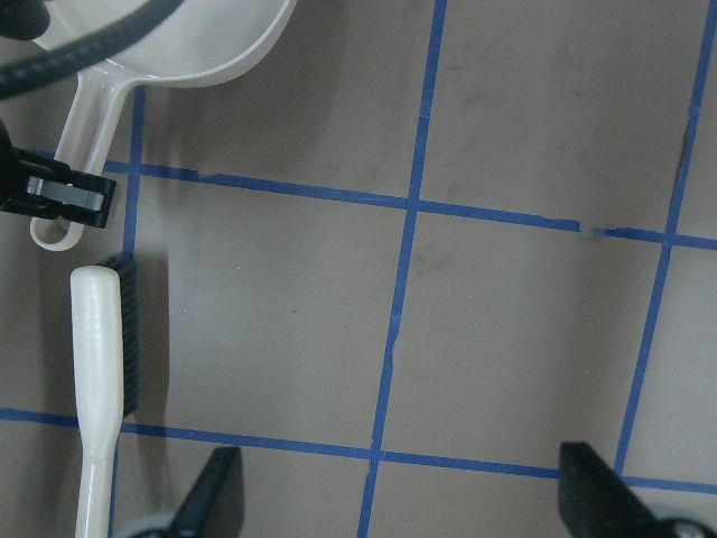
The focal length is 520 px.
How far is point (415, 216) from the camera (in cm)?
46.2
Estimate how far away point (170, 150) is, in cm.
44.7
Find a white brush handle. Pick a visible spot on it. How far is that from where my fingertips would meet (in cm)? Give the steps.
Where the fingertips would meet: pixel (400, 460), depth ~ 16.0 cm
White brush handle: pixel (95, 285), depth ~ 40.5 cm
Forward = object depth - fingertip depth = 40.5 - 16.0 = 24.5 cm
Right of the fingertips ~ -22.1 cm
Down from the fingertips ~ -4.5 cm
Straight-line distance = sqrt(forward**2 + right**2 + down**2) = sqrt(24.5**2 + (-22.1)**2 + (-4.5)**2) = 33.3 cm
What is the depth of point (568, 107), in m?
0.45
